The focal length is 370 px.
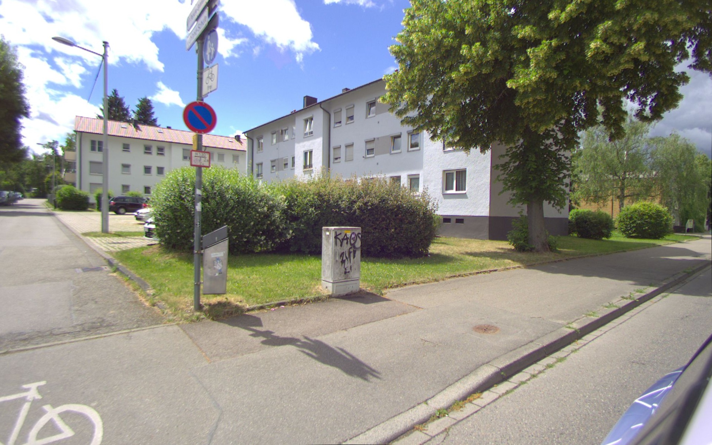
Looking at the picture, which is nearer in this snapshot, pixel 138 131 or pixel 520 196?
pixel 520 196

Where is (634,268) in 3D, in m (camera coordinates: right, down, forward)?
(8.08, 1.39, 10.49)

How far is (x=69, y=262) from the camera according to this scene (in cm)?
786

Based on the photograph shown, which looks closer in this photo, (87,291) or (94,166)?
(87,291)

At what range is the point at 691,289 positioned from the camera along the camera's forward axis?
8.25 metres

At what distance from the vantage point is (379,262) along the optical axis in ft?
30.2

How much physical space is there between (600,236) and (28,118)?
45.5m

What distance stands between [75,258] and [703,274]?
54.8 feet

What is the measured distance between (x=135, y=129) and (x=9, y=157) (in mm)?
16171

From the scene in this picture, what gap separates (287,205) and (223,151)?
4871cm

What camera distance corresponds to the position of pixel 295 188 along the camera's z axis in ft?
33.1

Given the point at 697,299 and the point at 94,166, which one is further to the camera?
the point at 94,166

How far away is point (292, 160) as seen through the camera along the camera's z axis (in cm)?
3331

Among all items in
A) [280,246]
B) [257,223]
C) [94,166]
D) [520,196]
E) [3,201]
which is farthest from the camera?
[94,166]

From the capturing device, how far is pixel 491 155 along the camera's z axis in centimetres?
1748

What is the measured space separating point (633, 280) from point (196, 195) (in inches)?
399

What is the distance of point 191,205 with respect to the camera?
7872 millimetres

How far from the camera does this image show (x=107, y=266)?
7722mm

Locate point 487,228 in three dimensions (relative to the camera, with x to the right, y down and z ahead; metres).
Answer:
(6.52, 0.47, 17.58)

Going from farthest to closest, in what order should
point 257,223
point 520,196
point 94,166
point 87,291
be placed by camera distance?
1. point 94,166
2. point 520,196
3. point 257,223
4. point 87,291

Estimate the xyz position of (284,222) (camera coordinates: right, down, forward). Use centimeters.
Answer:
(-177, 12, 981)

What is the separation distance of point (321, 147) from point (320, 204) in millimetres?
19128

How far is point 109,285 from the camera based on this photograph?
19.7 feet
